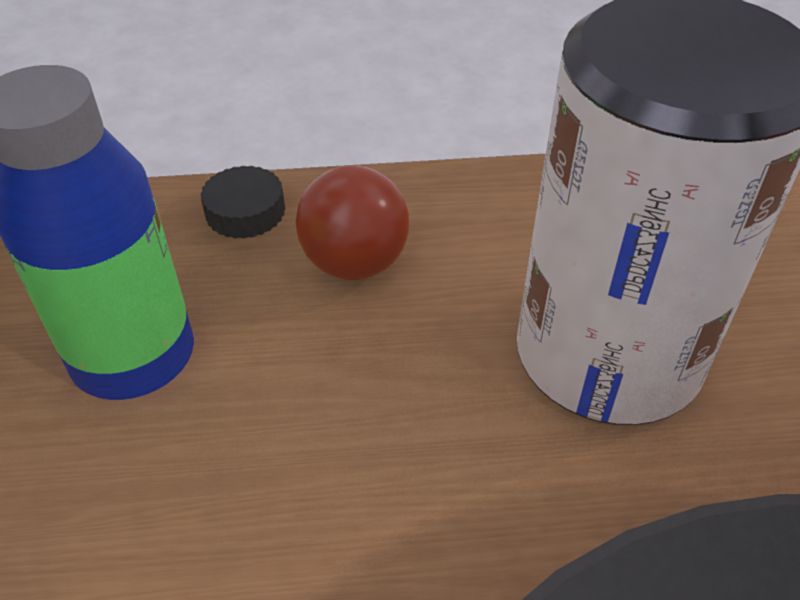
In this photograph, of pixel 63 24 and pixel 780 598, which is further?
pixel 63 24

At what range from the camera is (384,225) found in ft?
0.957

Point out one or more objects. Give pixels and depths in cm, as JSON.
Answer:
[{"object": "can", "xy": [656, 199], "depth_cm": 20.0}, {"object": "bottle", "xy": [87, 237], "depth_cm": 22.8}]

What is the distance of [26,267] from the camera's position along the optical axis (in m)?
0.237

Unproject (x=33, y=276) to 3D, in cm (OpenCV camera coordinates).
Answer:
(-10.7, -0.7, 23.8)

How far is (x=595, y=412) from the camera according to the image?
26.6 cm

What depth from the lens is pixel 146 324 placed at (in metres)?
0.262

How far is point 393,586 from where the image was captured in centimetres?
23.6

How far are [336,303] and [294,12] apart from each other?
1669 millimetres

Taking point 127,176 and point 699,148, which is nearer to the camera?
point 699,148

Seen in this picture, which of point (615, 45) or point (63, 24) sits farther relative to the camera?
point (63, 24)

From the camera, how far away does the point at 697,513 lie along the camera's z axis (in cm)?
20.2

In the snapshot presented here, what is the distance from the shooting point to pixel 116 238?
23.4 cm

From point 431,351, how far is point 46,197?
0.451ft

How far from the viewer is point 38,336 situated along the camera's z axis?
0.300m

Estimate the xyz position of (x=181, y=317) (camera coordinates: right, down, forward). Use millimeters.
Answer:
(-75, 6, 280)

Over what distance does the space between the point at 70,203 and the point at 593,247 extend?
0.142 m

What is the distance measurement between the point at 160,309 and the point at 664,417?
0.168m
